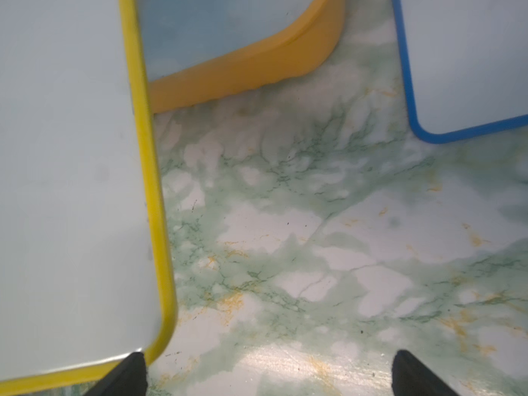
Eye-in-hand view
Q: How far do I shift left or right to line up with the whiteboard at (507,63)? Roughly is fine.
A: 7 inches to the right
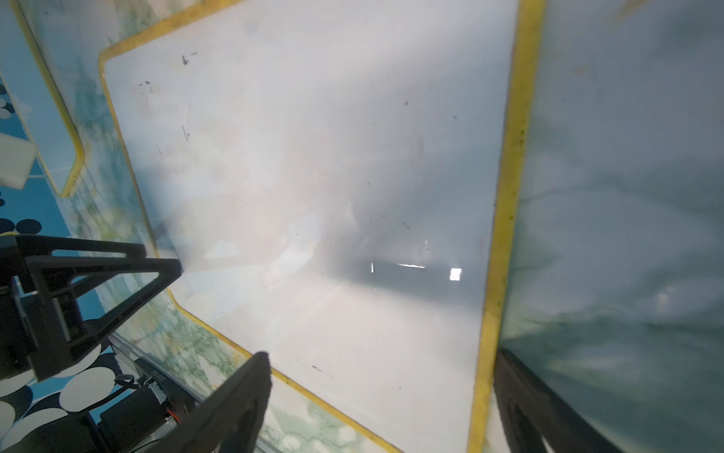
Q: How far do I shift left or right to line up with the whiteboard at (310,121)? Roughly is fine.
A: 1 inch to the left
